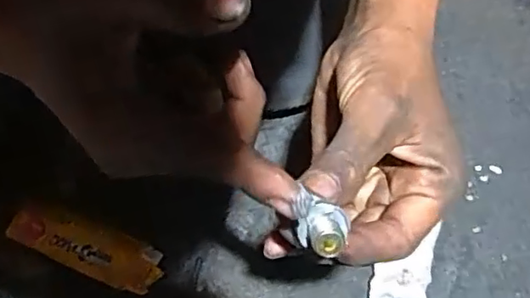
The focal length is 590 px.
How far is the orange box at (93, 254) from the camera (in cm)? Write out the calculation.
Endpoints: (16, 213), (160, 278)
Actual size ~ 11.9 cm
Apparent size = sqrt((160 - 16)**2 + (278 - 213)**2) = 158 px
Distance from the camera = focal length * actual size / apparent size = 590 * 11.9 / 158 = 44.4 cm
